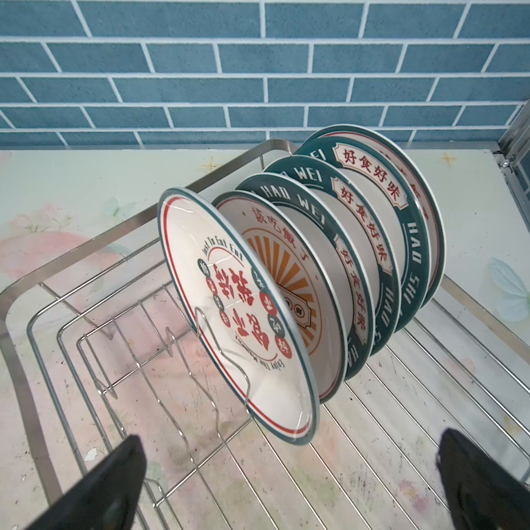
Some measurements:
left or right for the plate seen at x=247, y=330
A) left
B) right
A)
what's the side-to-side gap from the fingers to the dish rack seen at x=111, y=369
A) 0.19 metres left
B) 0.19 metres right
A)
Suppose you drive the end effector forward by 0.3 metres. Would you still come up short of the dish rack seen at x=111, y=369?
A) No
B) Yes
A)
How far ahead of your fingertips is the plate seen at x=247, y=330, counting only the way the gripper faces?
A) 0.26 metres
B) 0.52 metres
C) 0.13 metres
C)
